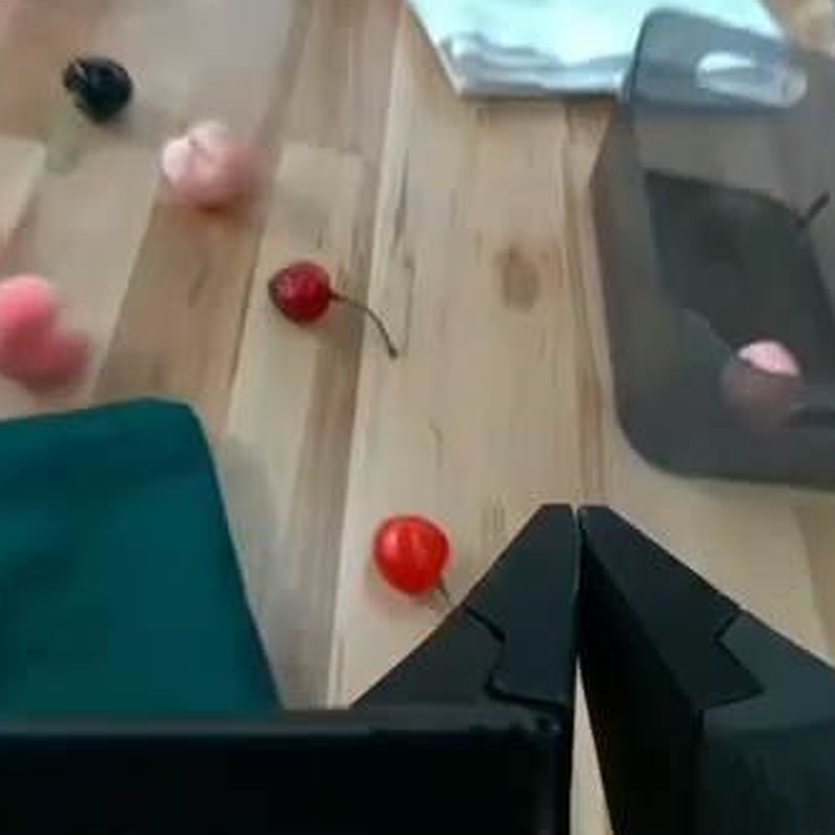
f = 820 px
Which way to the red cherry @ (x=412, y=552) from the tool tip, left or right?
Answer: Left.
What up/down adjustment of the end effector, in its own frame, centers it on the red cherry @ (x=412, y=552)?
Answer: 3.0 in down.
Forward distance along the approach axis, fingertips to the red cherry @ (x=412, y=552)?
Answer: About 5.2 in.
